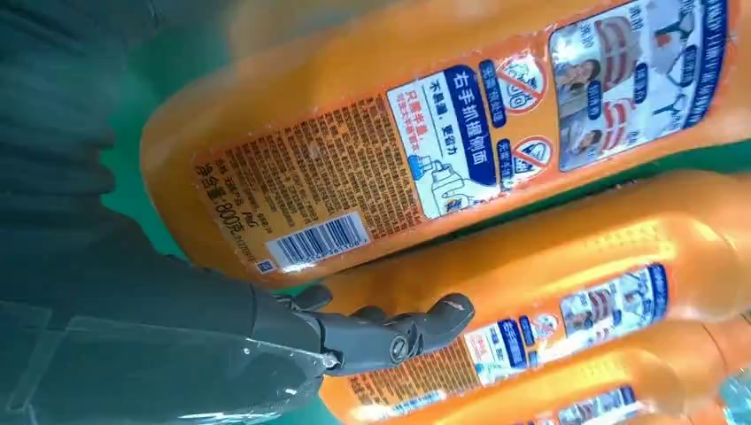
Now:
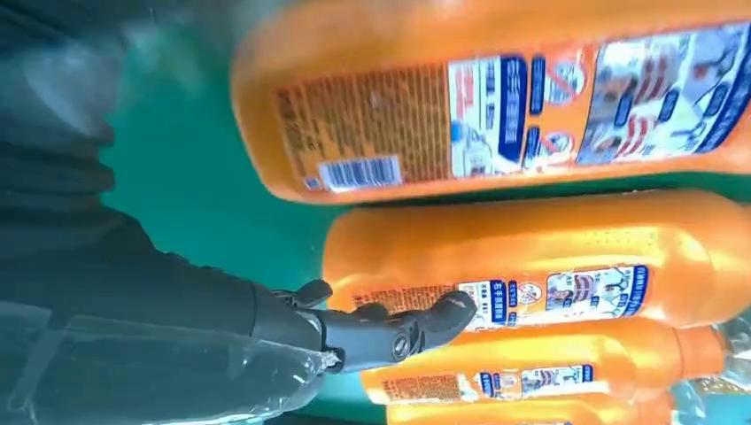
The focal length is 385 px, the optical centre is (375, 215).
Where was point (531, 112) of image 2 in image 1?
[495, 125]
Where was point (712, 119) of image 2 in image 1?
[691, 87]
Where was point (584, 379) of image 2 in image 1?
[627, 402]
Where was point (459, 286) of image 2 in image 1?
[465, 337]
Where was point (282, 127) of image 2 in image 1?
[212, 210]
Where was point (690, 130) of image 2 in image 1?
[671, 105]
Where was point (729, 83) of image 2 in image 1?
[697, 44]
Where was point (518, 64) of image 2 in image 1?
[465, 75]
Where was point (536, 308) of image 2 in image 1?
[556, 340]
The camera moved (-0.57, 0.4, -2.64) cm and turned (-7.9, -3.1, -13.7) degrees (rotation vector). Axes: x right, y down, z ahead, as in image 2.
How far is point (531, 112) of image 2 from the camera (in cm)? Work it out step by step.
Same point in image 1: (495, 125)
Lens distortion: small
Corrected for the turn = (495, 125) rotated by (7.9, 3.1, 13.7) degrees = (549, 101)
Disparity in x = 549 - 531 = 18 px
Pixels from centre = 549 - 375 = 174 px
Depth = (focal length * move right - pixels from centre * move ahead) / disparity = (385 * (-0.57) - 174 * (-2.64)) / 18 = (-219.45 - (-459.36)) / 18 = 239.91 / 18 = 13.3 cm
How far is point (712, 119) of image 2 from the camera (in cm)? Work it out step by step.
Same point in image 1: (691, 87)
Lens distortion: small
Corrected for the turn = (691, 87) rotated by (7.9, 3.1, 13.7) degrees = (773, 108)
Disparity in x = 773 - 712 = 61 px
Pixels from centre = 773 - 375 = 398 px
Depth = (focal length * move right - pixels from centre * move ahead) / disparity = (385 * (-0.57) - 398 * (-2.64)) / 61 = (-219.45 - (-1050.72)) / 61 = 831.27 / 61 = 13.6 cm
